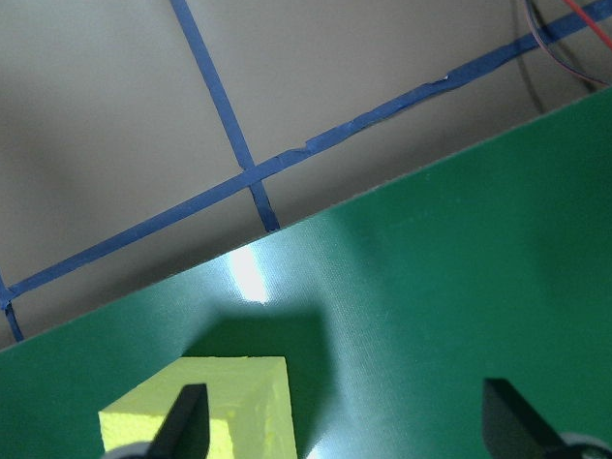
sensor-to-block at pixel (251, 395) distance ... 192 millimeters
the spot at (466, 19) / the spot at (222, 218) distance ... 190 millimeters
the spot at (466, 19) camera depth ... 245 millimeters
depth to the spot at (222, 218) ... 303 millimeters
